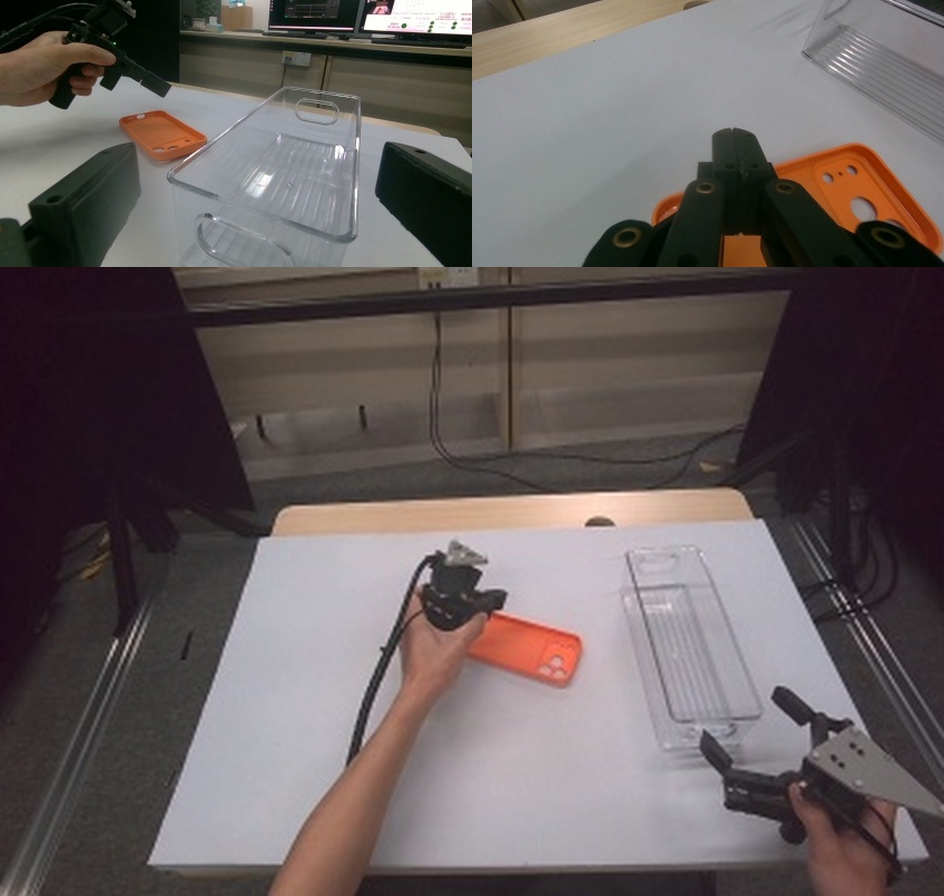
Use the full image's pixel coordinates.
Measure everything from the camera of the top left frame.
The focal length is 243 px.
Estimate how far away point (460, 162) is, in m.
0.31
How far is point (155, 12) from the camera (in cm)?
138.9
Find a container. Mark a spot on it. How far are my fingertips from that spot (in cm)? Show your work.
Where the fingertips would meet: pixel (254, 147), depth ≈ 11.2 cm
Container: pixel (278, 167), depth ≈ 28.4 cm
Forward = object depth − fingertip depth = 28.4 − 11.2 = 17.2 cm
Right of the fingertips ≈ 4.2 cm
Down from the fingertips ≈ 3.4 cm
Straight-line distance = √(forward² + right² + down²) = √(17.2² + 4.2² + 3.4²) = 18.0 cm
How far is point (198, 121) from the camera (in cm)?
40.5
